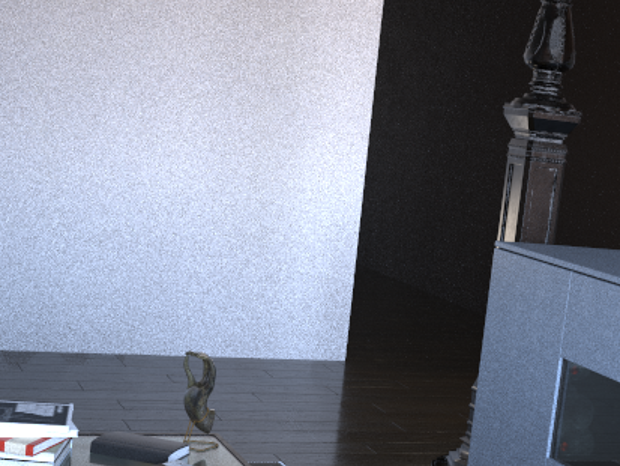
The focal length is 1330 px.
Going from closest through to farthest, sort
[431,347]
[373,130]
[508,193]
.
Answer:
1. [508,193]
2. [431,347]
3. [373,130]

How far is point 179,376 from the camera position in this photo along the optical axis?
566 cm

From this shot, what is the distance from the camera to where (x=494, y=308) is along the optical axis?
413 cm

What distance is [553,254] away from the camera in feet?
12.8

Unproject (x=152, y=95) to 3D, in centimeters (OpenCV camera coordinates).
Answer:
(-67, -58, 591)

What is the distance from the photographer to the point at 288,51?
6.09 metres

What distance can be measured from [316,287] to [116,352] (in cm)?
96

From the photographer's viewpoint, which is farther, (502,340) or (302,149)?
(302,149)

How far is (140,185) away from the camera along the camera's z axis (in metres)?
5.94

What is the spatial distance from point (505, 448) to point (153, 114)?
2.57 meters

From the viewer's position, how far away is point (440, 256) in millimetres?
8956

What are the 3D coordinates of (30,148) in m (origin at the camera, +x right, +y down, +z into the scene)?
(-1.16, -0.34, 5.78)

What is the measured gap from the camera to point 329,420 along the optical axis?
513 cm

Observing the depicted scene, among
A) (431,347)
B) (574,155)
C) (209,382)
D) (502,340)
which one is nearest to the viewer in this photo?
(209,382)

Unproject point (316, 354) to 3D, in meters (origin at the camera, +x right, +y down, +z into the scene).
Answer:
(0.03, 0.57, 6.31)

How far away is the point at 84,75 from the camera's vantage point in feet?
19.1

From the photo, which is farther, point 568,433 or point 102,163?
point 102,163

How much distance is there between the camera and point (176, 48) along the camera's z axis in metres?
5.92

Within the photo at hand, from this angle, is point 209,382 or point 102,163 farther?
point 102,163

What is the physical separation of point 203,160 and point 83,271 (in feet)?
2.34

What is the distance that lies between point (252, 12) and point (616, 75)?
2.14 m

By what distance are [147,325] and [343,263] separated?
954mm

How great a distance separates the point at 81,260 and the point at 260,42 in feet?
4.05
